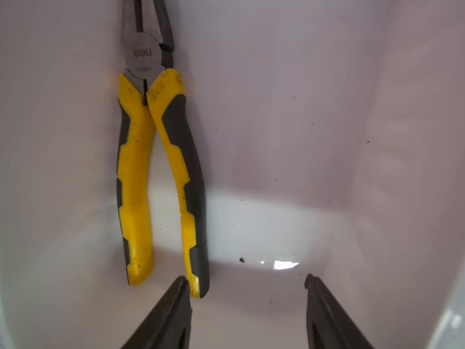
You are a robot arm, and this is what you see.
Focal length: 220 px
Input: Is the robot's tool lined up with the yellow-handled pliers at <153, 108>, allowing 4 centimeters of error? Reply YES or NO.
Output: NO
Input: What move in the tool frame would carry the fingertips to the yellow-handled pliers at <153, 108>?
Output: left 5.1 centimeters, up 6.0 centimeters and forward 4.8 centimeters
